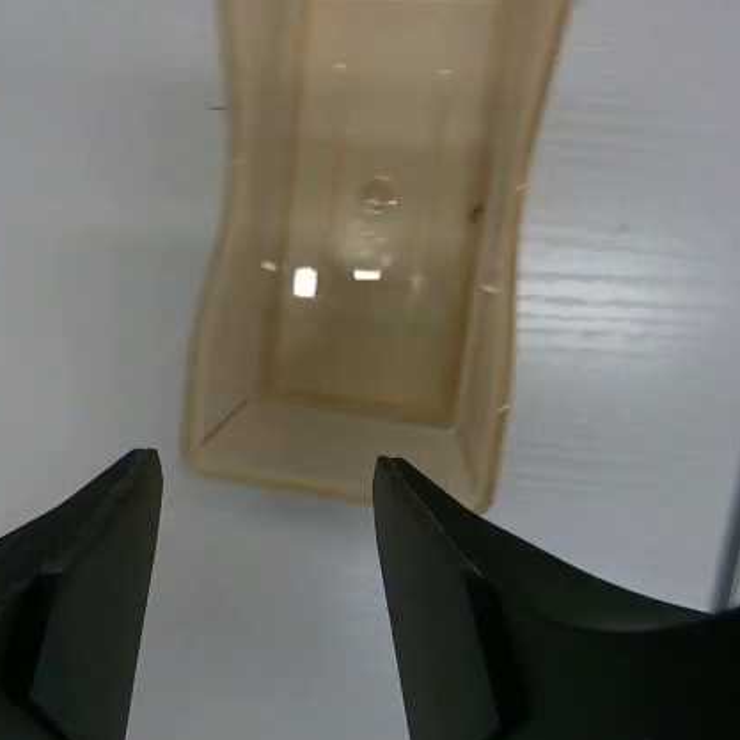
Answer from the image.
forward reach from fingertips to the translucent tan tray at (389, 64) (centimeters): 13.1
the translucent tan tray L/R of the jaws: right
